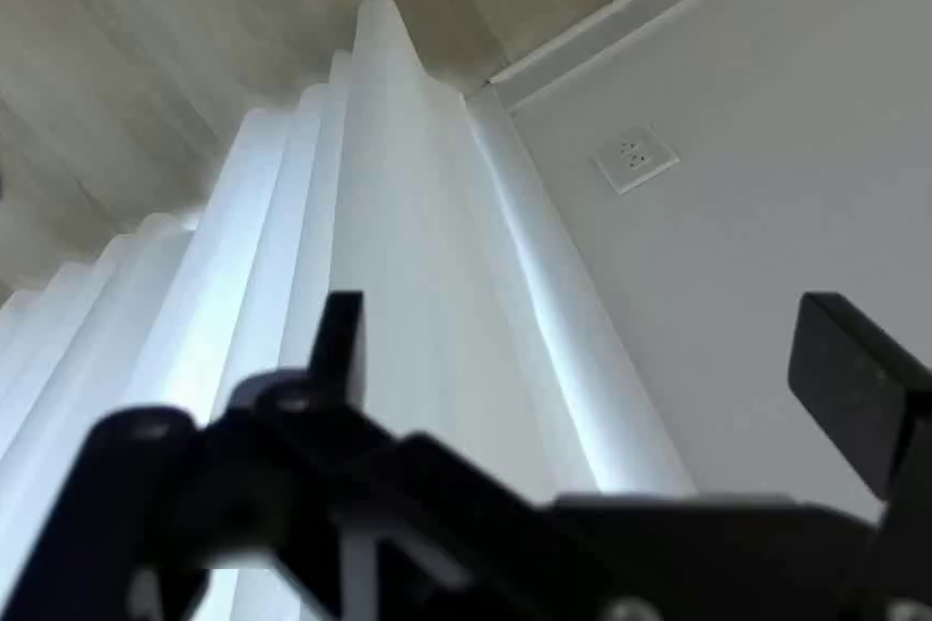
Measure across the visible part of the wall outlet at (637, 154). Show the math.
Physical size ~ 6.7 cm
Opposite edges: (604, 176), (659, 141)
Size in the image = sqrt((659 - 604)**2 + (176 - 141)**2) = 65 px
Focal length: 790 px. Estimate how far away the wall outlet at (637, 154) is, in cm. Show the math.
Depth = focal length * physical size / size in the image = 790 * 6.7 / 65 = 81.4 cm
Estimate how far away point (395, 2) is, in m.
1.175
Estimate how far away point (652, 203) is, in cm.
75.7
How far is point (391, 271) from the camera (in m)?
0.474
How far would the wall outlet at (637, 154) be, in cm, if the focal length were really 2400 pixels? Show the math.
Depth = focal length * physical size / size in the image = 2400 * 6.7 / 65 = 247.4 cm
